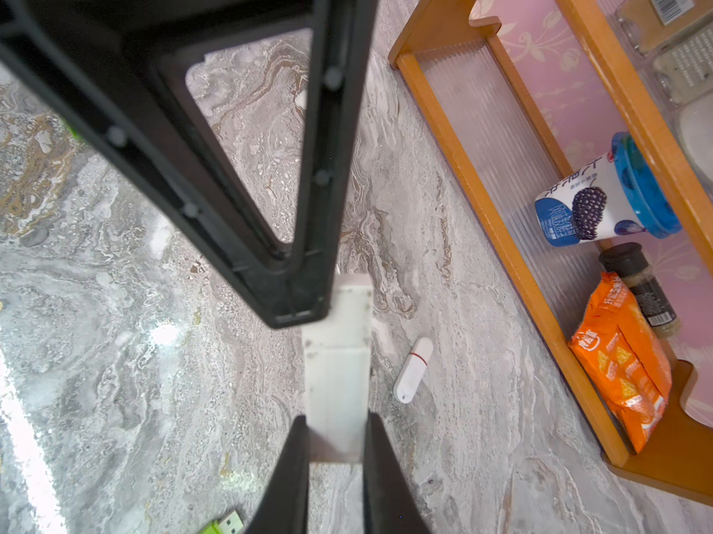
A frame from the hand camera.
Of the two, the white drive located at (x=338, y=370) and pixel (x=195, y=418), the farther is pixel (x=195, y=418).
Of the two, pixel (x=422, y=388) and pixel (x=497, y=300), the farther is pixel (x=497, y=300).
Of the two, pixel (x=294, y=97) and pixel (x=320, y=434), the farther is pixel (x=294, y=97).
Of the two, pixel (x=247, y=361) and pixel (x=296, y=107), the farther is pixel (x=296, y=107).
